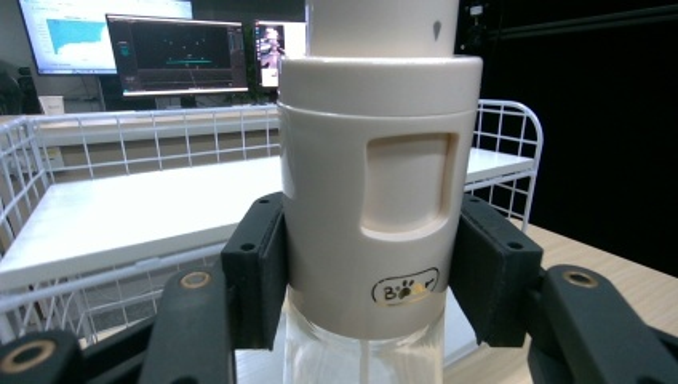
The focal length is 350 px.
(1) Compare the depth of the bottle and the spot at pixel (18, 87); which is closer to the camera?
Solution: the bottle
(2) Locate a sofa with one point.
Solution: not in frame
